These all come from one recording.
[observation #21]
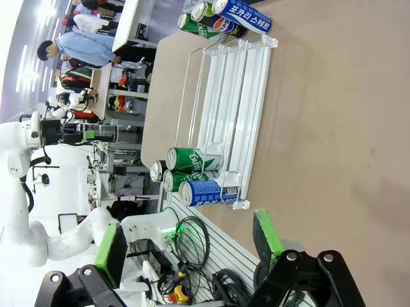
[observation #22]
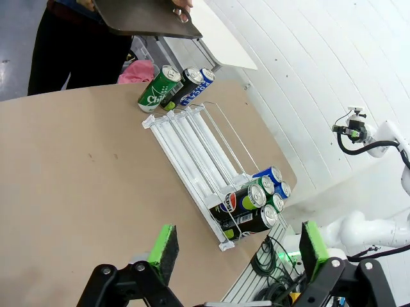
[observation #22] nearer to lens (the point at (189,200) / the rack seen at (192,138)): The point at (189,200)
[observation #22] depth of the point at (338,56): 137.6 cm
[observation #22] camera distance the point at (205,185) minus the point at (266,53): -108.0 cm
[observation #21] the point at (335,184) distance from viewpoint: 34.7 cm
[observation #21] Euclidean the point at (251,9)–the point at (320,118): 26.9 cm
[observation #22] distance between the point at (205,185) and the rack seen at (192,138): 14.2 cm
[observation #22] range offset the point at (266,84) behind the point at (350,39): 49.8 cm
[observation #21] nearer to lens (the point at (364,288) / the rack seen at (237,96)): The point at (364,288)
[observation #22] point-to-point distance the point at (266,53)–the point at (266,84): 25.3 cm
